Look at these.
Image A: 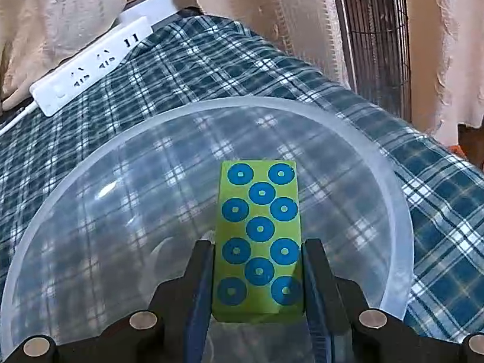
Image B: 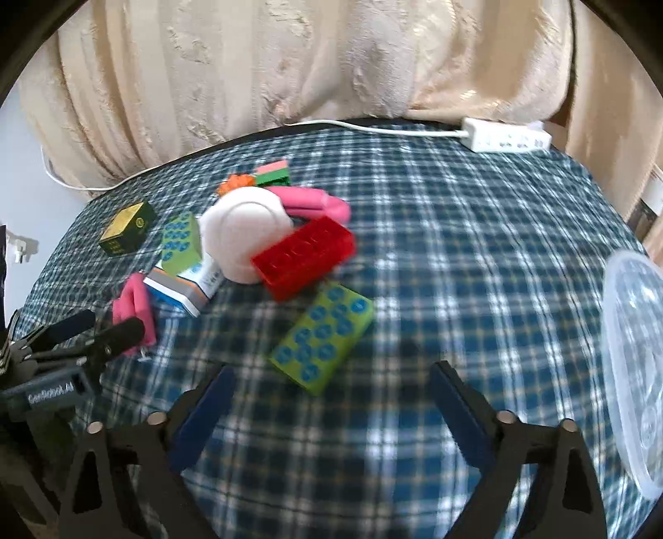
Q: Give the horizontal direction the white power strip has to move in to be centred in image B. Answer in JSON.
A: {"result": "left"}
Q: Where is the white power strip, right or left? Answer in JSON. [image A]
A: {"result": "left"}
